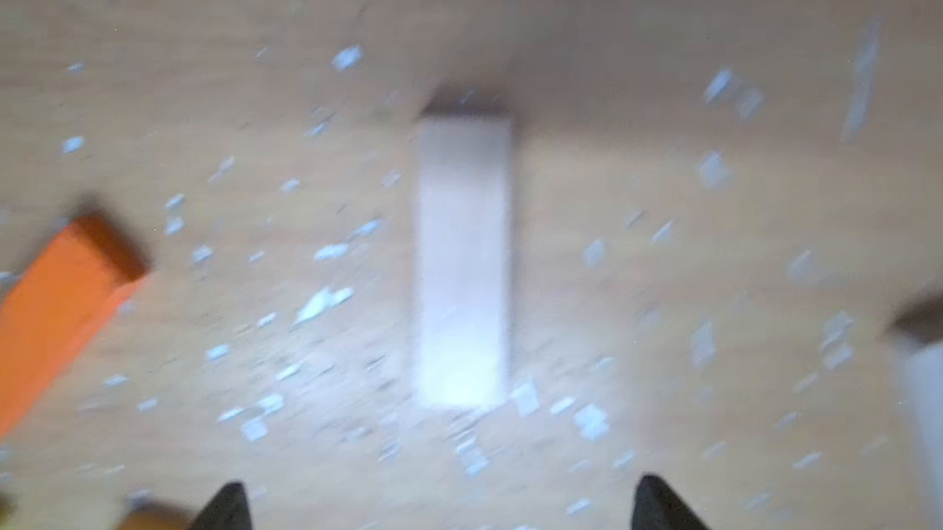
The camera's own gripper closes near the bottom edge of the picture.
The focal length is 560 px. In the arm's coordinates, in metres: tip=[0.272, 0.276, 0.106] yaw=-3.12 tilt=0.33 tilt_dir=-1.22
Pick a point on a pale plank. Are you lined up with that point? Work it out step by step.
Pale plank: pixel (464, 250)
Spot straight below the gripper: (458, 313)
Error right in the picture: about 0.001 m
Error up in the picture: about 0.020 m
Picture right, in the arm's axes = (cos(yaw), sin(yaw)) = (cos(-3.12), sin(-3.12)) = (-1.000, -0.022)
Picture up, in the arm's axes = (-sin(yaw), cos(yaw)) = (0.022, -1.000)
Move = error right * picture right + error up * picture up = 0.001 * (-1.000, -0.022) + 0.020 * (0.022, -1.000) = (-0.001, -0.020) m
Target = tip + move = (0.272, 0.276) + (-0.001, -0.020) = (0.271, 0.256) m
Distance to move = sqrt((-0.001)^2 + (-0.020)^2) = 0.02002 m
Lined up (within 0.02 m)? 0.02002 >= 0.02, so no
